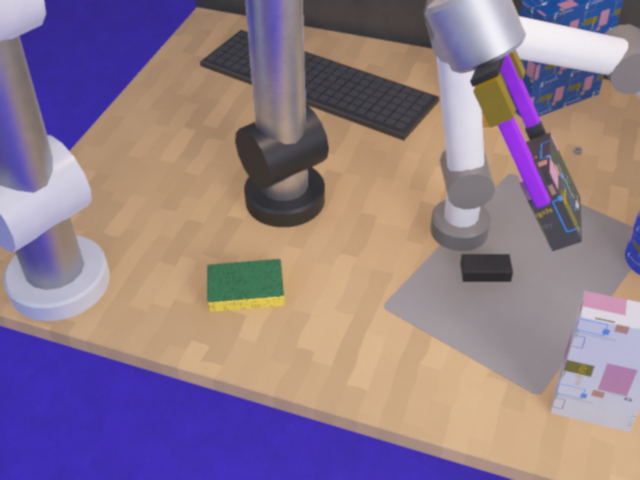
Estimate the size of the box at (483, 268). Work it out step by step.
Actual size ≈ 7.1 cm
Edge pixels: (461, 268), (512, 268)
Size in the image = 512 − 461 = 51 px
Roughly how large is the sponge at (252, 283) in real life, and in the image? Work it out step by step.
Actual size ≈ 10.3 cm
Edge pixels: (207, 288), (282, 281)
Size in the image = √((282 − 207)² + (288 − 281)²) = 75 px
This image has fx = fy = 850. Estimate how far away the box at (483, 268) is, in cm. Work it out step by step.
Depth = focal length × actual size ÷ size in the image = 850 × 7.1 ÷ 51 = 118.3 cm
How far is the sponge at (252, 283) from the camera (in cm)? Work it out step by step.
Depth = focal length × actual size ÷ size in the image = 850 × 10.3 ÷ 75 = 116.7 cm
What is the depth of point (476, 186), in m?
1.16
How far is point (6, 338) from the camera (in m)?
2.08
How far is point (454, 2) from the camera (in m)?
0.71
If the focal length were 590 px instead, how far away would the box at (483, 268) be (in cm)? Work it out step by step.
Depth = focal length × actual size ÷ size in the image = 590 × 7.1 ÷ 51 = 82.1 cm
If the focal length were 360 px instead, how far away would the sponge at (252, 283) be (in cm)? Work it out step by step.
Depth = focal length × actual size ÷ size in the image = 360 × 10.3 ÷ 75 = 49.4 cm
